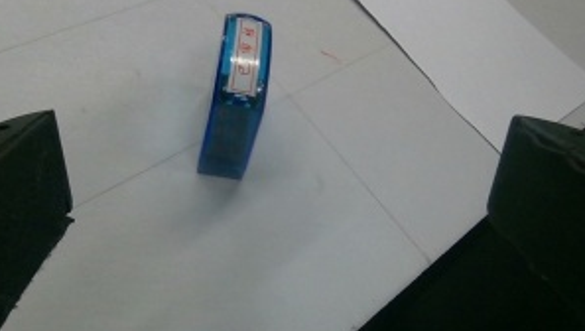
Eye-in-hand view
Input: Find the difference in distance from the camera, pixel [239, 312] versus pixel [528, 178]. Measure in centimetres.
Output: 8.5 cm
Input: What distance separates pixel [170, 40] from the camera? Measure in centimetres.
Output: 22.4 cm
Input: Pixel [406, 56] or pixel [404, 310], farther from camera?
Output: pixel [406, 56]
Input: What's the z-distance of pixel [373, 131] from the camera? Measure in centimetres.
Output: 23.0 cm
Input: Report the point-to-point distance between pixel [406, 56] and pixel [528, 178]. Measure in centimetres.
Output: 19.6 cm
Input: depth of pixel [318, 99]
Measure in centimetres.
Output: 23.1 cm
